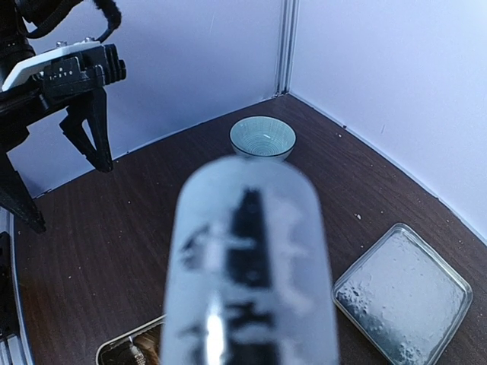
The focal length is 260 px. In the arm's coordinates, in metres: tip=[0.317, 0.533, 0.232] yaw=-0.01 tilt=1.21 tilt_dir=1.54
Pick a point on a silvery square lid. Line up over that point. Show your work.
Silvery square lid: at (399, 293)
Where the gripper would land: (245, 364)
Offset right in the picture ≈ 0.214 m
Offset up in the picture ≈ 0.070 m
Picture right, in the arm's axes = (cos(yaw), sin(yaw)) = (cos(-0.01), sin(-0.01)) = (1.000, -0.010)
Picture up, in the arm's axes = (-sin(yaw), cos(yaw)) = (0.010, 1.000)
Move = offset right × picture right + offset up × picture up = 0.214 × (1.000, -0.010) + 0.070 × (0.010, 1.000) = (0.215, 0.068) m
New position = tip + move = (0.317, 0.533) + (0.215, 0.068) = (0.532, 0.601) m
Length of the move = √(0.215² + 0.068²) = 0.225 m
Lined up already (within 0.02 m)? 0.225 ≥ 0.02, so no
